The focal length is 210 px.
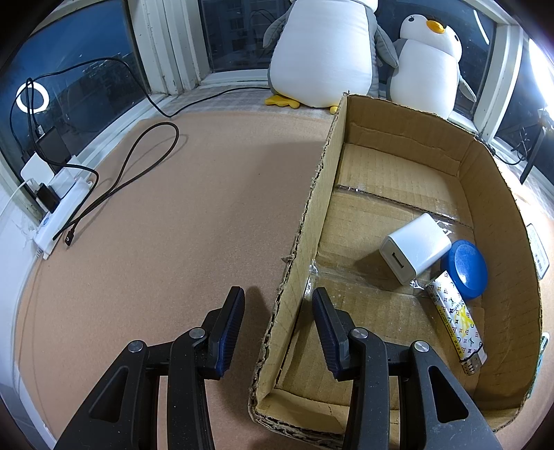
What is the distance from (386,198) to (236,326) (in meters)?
0.160

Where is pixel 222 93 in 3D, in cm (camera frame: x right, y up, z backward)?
(-11.3, 28.8, -35.2)

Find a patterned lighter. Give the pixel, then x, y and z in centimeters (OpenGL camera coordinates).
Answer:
(454, 318), at (11.7, -5.5, -9.8)

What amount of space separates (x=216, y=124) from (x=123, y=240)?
0.661ft

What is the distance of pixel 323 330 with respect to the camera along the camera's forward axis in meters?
0.090

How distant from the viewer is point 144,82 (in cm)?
32.9

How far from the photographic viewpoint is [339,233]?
0.519 ft

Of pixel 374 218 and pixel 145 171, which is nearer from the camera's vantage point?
pixel 374 218

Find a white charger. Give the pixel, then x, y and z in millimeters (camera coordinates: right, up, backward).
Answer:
(416,253), at (90, -11, -119)

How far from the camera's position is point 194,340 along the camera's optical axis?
0.073 metres

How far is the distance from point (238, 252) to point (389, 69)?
359 mm

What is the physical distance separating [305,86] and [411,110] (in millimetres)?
158

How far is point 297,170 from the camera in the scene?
0.203m

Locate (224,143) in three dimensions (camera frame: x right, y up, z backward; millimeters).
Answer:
(-65, 113, -237)

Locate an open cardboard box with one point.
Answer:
(502, 215)

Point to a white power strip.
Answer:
(62, 211)

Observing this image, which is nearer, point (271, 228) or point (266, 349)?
point (266, 349)

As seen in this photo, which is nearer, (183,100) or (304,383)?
(304,383)

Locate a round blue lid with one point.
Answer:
(466,270)

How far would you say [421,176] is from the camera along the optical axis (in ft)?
0.615

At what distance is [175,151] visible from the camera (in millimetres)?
239

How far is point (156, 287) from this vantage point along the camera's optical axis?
144mm
